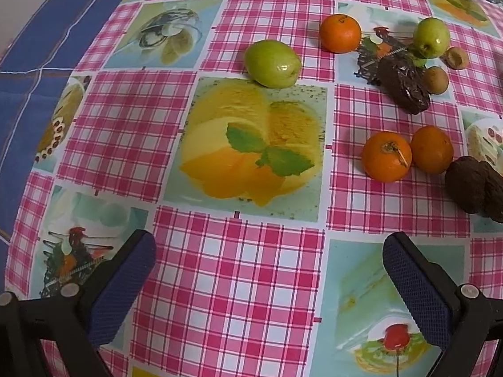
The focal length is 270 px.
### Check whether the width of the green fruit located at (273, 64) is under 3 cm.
Nope.

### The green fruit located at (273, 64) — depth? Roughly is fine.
20 cm.

